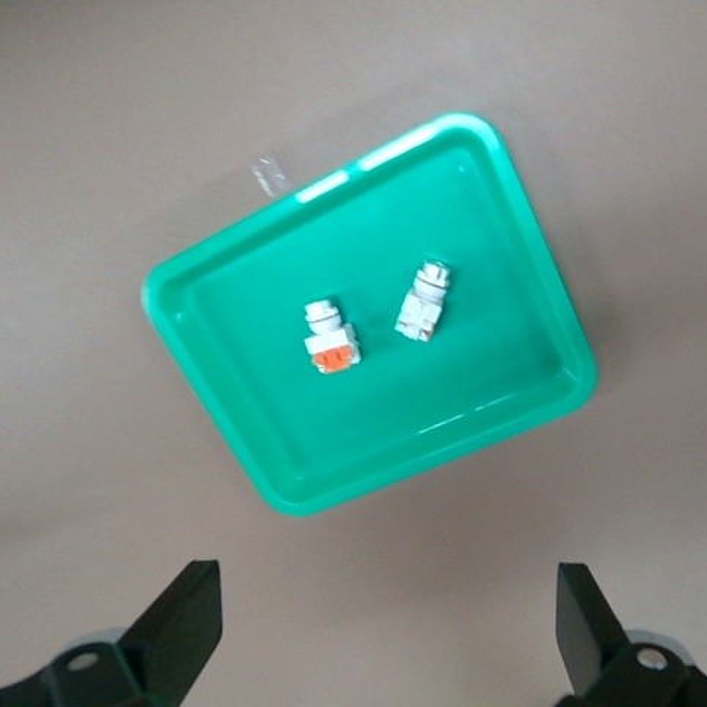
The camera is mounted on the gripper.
Would you say the green tray seen at (505, 367) is wider than 30 inches? Nope.
